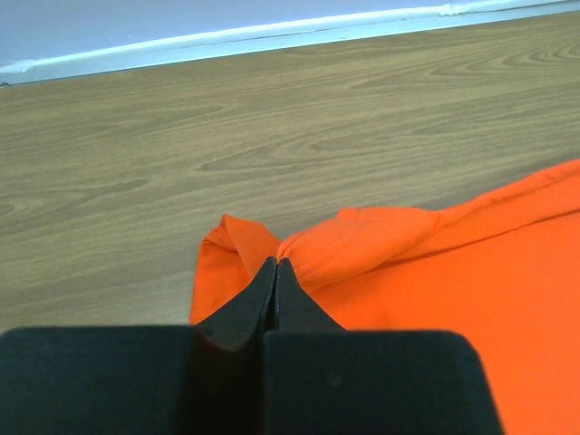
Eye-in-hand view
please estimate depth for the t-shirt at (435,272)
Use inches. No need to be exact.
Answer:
13in
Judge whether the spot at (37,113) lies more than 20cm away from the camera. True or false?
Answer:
True
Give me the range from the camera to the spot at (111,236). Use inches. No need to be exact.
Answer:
13in
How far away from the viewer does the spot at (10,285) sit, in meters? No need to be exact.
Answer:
0.32m
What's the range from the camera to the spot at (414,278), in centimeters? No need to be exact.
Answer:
33cm
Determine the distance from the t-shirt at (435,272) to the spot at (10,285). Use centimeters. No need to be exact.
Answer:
39cm
